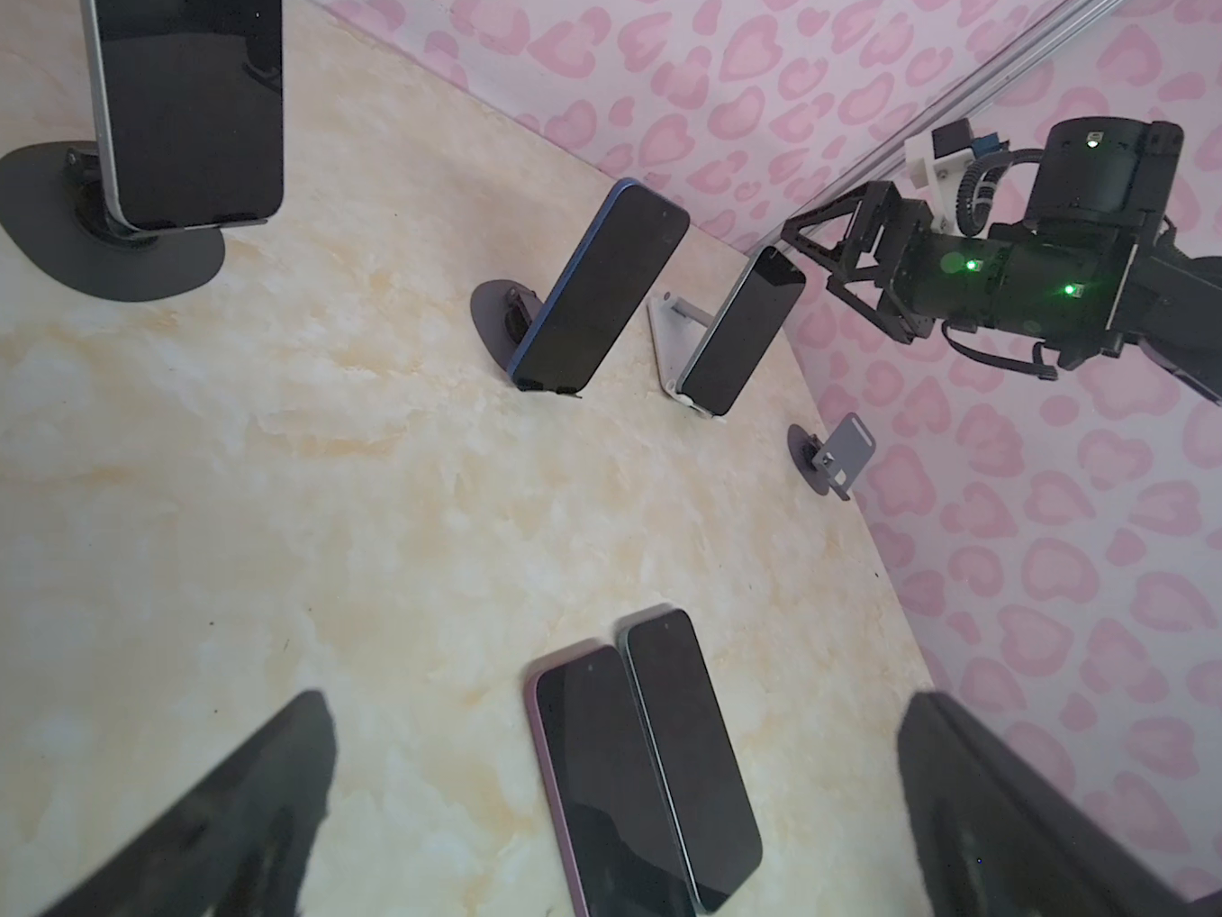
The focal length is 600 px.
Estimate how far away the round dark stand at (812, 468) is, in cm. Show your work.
True size ~ 8.2 cm
Edge pixels: (798, 425), (821, 494)
Size in pixels = sqrt((821 - 798)**2 + (494 - 425)**2) = 73 px
Distance from the camera = focal length * true size / size in pixels = 600 * 8.2 / 73 = 67.4 cm
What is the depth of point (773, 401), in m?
0.730
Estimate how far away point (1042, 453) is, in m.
0.709
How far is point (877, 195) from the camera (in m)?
0.420
